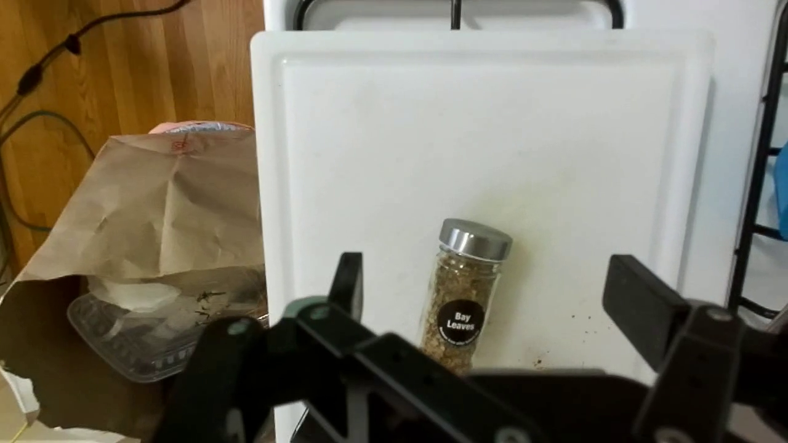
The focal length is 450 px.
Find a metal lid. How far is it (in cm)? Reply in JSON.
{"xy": [471, 239], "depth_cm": 26.7}
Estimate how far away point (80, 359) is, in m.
0.516
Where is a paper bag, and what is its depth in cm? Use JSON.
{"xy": [160, 217], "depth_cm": 49.5}
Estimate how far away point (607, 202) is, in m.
0.302
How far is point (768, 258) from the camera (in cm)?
34.5
